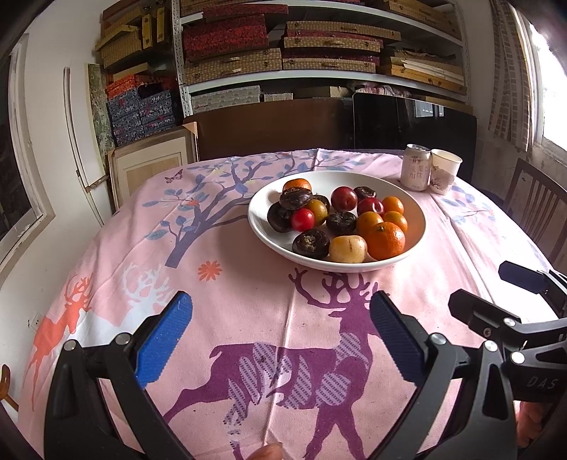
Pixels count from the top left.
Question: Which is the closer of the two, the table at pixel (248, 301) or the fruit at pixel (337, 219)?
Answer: The table.

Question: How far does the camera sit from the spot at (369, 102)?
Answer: About 91.6 cm.

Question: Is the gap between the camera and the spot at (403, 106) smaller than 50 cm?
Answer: No.

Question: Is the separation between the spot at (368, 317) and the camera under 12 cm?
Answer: No.

